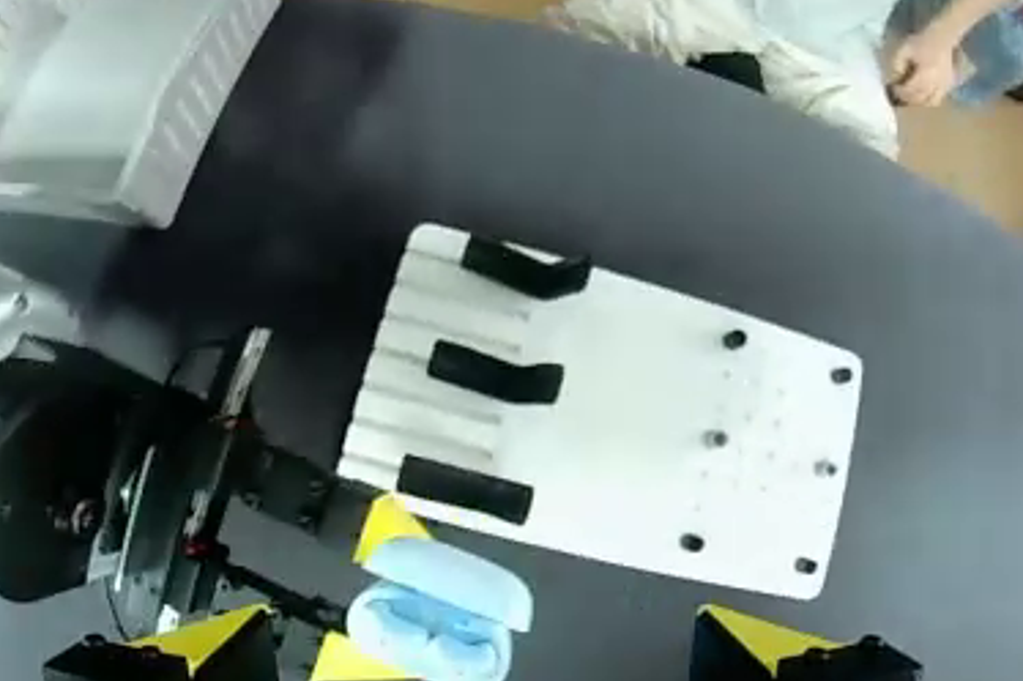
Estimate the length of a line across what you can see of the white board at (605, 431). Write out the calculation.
Real size ~ 15.9 cm
Endpoints: (572, 554), (645, 285)
Size in the image = sqrt((645 - 572)**2 + (554 - 285)**2) = 279 px
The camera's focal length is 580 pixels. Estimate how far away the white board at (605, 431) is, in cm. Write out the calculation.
Depth = focal length * real size / size in the image = 580 * 15.9 / 279 = 33.1 cm
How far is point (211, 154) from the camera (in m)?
0.333
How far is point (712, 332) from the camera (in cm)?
32.5
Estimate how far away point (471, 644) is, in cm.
15.5
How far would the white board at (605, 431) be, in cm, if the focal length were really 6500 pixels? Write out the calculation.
Depth = focal length * real size / size in the image = 6500 * 15.9 / 279 = 370.4 cm
